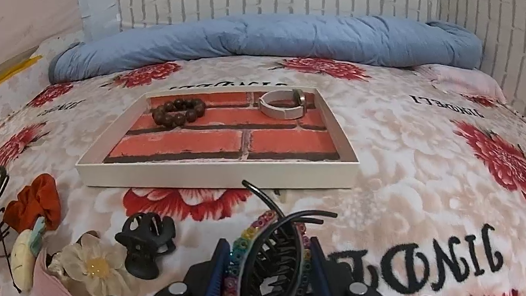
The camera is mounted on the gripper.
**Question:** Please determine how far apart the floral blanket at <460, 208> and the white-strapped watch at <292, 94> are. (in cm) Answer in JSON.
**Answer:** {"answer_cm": 31}

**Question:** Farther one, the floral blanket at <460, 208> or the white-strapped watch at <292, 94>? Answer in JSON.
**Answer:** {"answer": "white-strapped watch"}

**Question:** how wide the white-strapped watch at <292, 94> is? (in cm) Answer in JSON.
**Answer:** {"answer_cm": 7}

